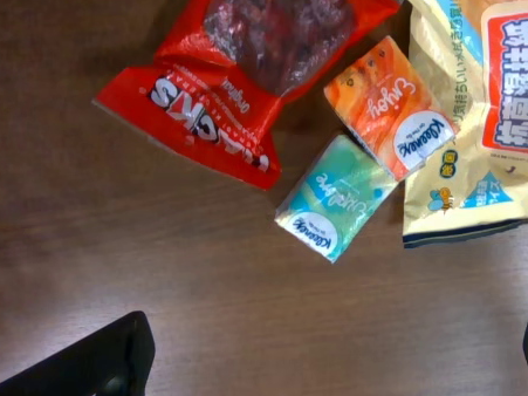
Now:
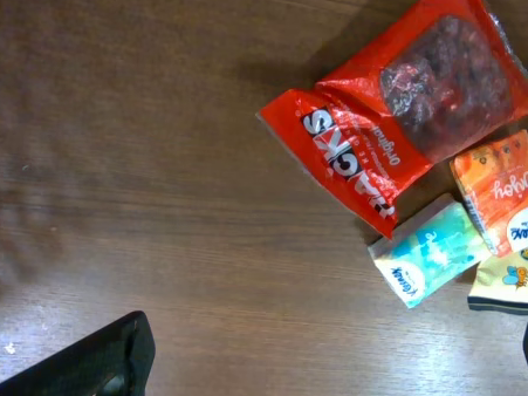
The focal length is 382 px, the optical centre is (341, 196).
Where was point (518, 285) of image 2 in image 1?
[444, 208]
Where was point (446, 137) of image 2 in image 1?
[291, 67]
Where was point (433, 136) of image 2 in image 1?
[277, 70]
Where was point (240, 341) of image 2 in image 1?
[188, 336]
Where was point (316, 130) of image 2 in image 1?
[166, 102]
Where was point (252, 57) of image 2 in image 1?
[92, 51]
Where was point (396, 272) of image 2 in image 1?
[300, 226]
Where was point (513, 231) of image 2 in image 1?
[400, 148]
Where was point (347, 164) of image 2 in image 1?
[206, 127]
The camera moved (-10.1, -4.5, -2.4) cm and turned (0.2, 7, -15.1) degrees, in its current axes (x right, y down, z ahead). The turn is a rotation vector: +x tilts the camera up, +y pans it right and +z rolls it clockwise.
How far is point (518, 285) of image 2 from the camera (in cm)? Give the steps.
Same point in image 1: (444, 208)
Lens distortion: small
Corrected for the turn = (444, 208) rotated by (-0.2, -7, 15.1) degrees = (389, 229)
Disparity in x = 389 - 518 = -129 px
Pixels from centre = 389 - 341 = 48 px
Depth = (focal length · move right - pixels from centre · move ahead) / disparity = (382 · (-10.1) - 48 · (-2.4)) / (-129) = (-3858.2 - (-115.2)) / (-129) = -3743 / (-129) = 29.0 cm
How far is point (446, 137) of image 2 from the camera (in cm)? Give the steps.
Same point in image 1: (291, 67)
Lens distortion: small
Corrected for the turn = (291, 67) rotated by (-0.2, -7, 15.1) degrees = (279, 51)
Disparity in x = 279 - 446 = -167 px
Pixels from centre = 279 - 341 = -62 px
Depth = (focal length · move right - pixels from centre · move ahead) / disparity = (382 · (-10.1) - (-62) · (-2.4)) / (-167) = (-3858.2 - 148.8) / (-167) = -4007 / (-167) = 24.0 cm
